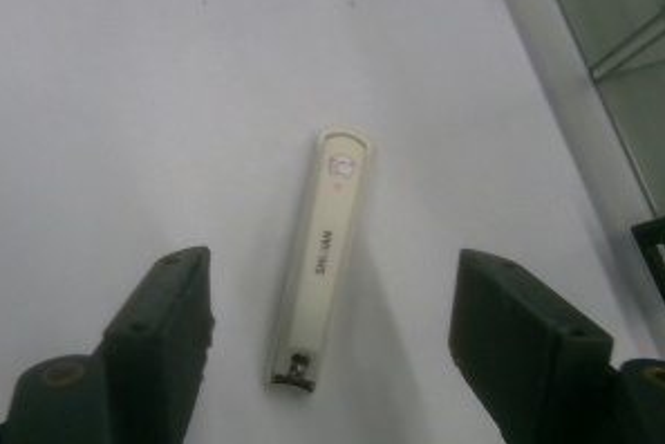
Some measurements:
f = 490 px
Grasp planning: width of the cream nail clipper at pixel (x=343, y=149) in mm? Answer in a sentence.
To fit around the cream nail clipper at pixel (x=343, y=149), the fingers should spread 13 mm.
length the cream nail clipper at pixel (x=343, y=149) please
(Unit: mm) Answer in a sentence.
Taking its longest dimension, the cream nail clipper at pixel (x=343, y=149) measures about 69 mm.
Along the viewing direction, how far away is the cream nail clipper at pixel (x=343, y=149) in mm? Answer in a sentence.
Along the camera's viewing axis, the cream nail clipper at pixel (x=343, y=149) is 131 mm out.
